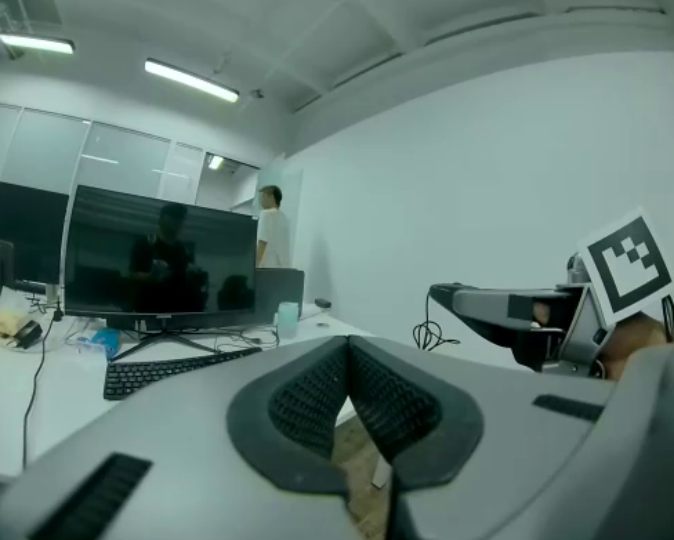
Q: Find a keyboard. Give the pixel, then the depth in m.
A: x=176, y=369, 0.49m
